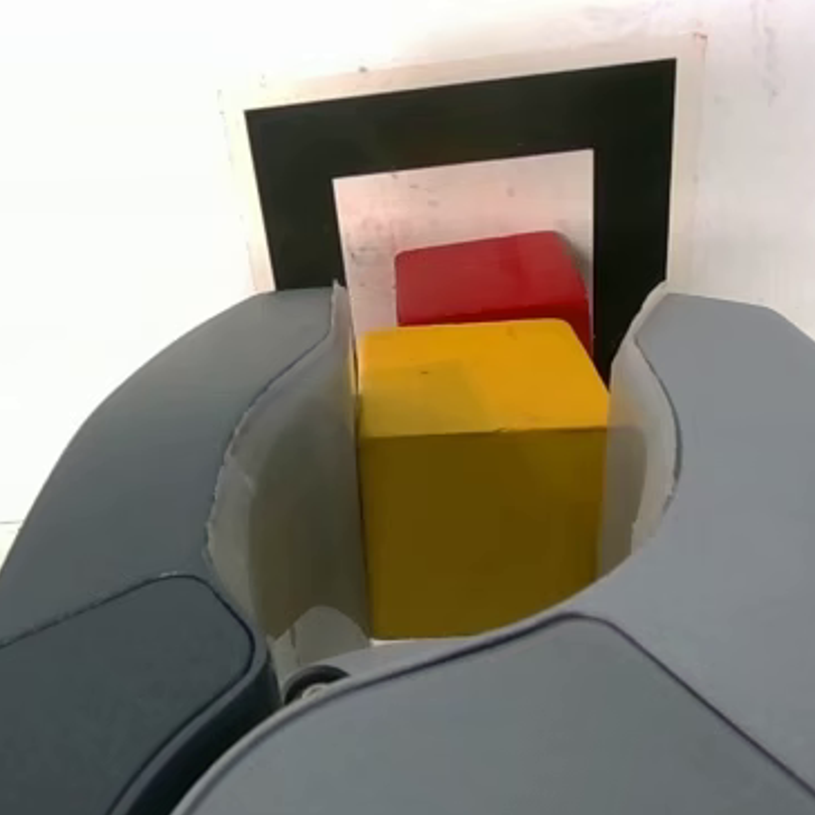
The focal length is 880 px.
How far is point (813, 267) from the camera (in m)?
0.215
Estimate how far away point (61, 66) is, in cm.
19.7
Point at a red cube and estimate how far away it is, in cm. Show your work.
Position in the image: (493, 280)
Edges: (397, 292), (587, 292)
Apparent span = 587 - 397 = 190 px
True span ≈ 4.1 cm
Distance = focal length · true span / apparent span = 880 · 4.1 / 190 = 19.0 cm
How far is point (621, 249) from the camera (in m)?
0.214
